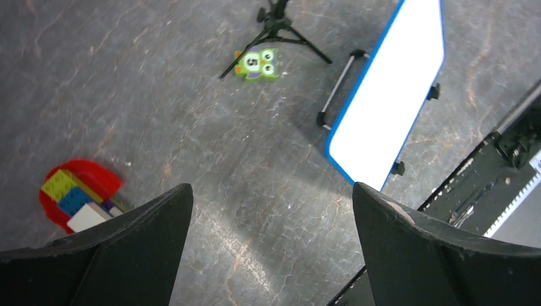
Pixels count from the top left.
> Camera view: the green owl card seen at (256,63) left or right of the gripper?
left
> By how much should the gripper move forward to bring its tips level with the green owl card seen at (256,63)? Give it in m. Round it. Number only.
0.31
